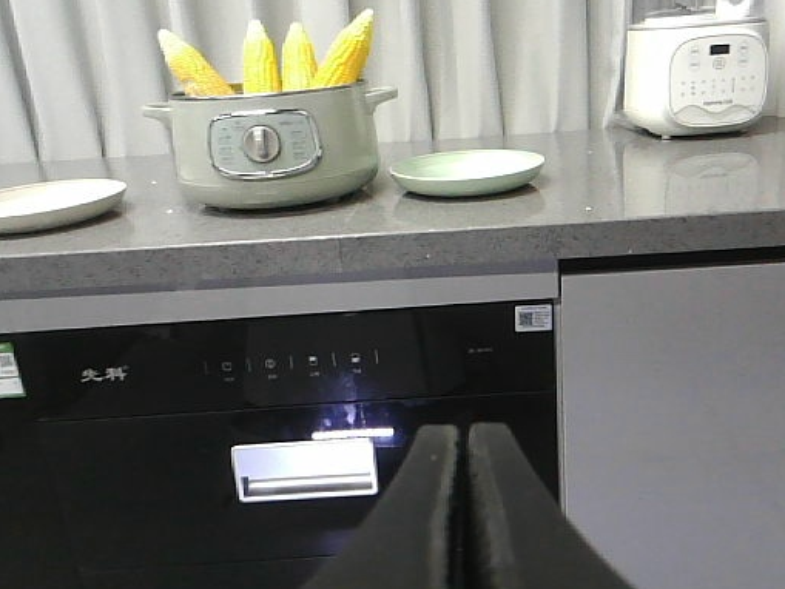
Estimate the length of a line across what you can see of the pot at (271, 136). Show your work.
Actual span ≈ 12.3 cm
Endpoints: (269, 94), (276, 205)
Apparent span = √((276 - 269)² + (205 - 94)²) = 111 px
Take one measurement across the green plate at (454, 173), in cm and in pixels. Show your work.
Actual span ≈ 17.7 cm
Endpoints: (394, 178), (540, 168)
Apparent span = √((540 - 394)² + (178 - 168)²) = 146 px
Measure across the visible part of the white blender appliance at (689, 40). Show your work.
Actual span ≈ 20.9 cm
Endpoints: (626, 40), (767, 40)
Apparent span = 767 - 626 = 141 px
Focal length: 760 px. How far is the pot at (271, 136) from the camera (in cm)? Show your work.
Depth = focal length · actual span / apparent span = 760 · 12.3 / 111 = 84.2 cm
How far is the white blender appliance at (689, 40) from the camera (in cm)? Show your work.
Depth = focal length · actual span / apparent span = 760 · 20.9 / 141 = 112.7 cm
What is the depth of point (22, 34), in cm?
133.0
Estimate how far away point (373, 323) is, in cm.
83.7
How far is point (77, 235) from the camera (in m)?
0.857
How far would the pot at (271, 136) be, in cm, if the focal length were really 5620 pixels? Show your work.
Depth = focal length · actual span / apparent span = 5620 · 12.3 / 111 = 622.8 cm
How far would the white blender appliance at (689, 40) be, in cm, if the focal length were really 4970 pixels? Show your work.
Depth = focal length · actual span / apparent span = 4970 · 20.9 / 141 = 736.7 cm
